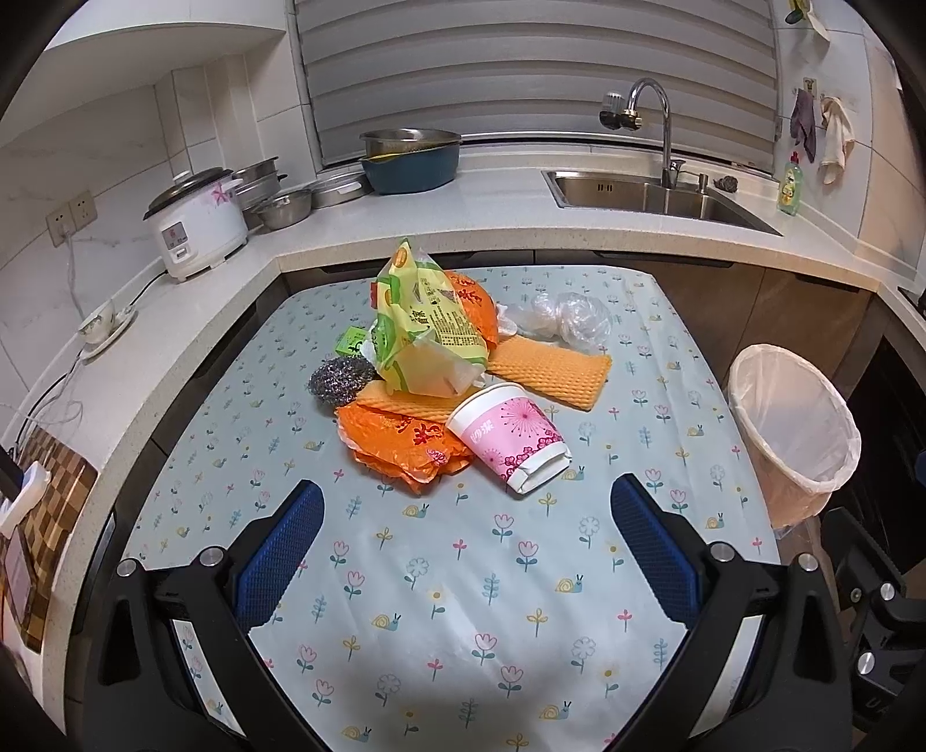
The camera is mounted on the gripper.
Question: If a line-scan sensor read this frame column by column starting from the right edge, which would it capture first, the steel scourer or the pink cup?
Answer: The pink cup

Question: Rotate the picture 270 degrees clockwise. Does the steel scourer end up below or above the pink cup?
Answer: Below

